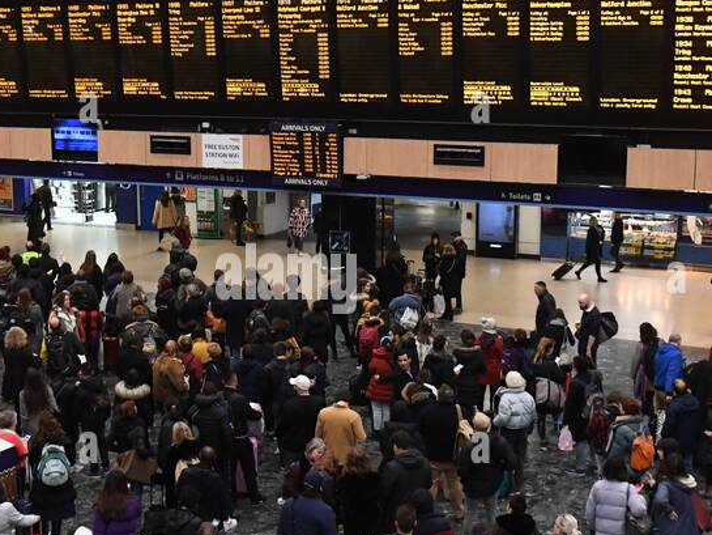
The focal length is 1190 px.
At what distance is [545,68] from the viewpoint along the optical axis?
1502 cm

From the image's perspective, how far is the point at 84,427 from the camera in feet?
41.9

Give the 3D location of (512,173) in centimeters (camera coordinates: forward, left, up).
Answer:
(1560, -201, 120)

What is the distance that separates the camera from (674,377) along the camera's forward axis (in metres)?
13.3

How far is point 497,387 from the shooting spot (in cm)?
1365

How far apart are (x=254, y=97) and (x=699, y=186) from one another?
6.10 metres

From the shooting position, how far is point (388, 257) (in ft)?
60.4

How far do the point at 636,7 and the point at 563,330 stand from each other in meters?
3.87

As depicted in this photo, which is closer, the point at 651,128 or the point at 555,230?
the point at 651,128

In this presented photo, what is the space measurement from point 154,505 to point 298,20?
7.84 metres

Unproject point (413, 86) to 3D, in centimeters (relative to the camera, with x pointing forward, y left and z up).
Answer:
(1578, -74, 234)

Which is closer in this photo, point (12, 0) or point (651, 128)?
point (651, 128)

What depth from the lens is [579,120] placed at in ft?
49.0

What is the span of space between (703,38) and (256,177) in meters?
6.34

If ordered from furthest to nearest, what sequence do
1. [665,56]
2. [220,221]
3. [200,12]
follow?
[220,221] → [200,12] → [665,56]

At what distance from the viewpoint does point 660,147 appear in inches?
581

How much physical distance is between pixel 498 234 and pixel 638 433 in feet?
53.4

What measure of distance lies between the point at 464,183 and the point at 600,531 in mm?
7684

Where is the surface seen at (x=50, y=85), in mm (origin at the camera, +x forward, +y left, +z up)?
(18163, 4672, 2766)

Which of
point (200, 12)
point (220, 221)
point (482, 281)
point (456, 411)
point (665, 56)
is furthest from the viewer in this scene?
point (220, 221)

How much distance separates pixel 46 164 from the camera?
18.6 metres

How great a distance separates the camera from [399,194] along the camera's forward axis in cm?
1650
